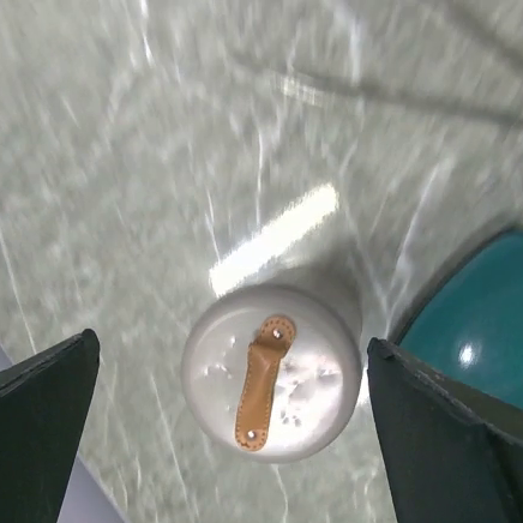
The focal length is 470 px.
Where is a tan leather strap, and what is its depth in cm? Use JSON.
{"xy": [271, 344], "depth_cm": 26.1}
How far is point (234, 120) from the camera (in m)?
0.415
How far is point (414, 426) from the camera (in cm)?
10.6
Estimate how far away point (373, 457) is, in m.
0.432
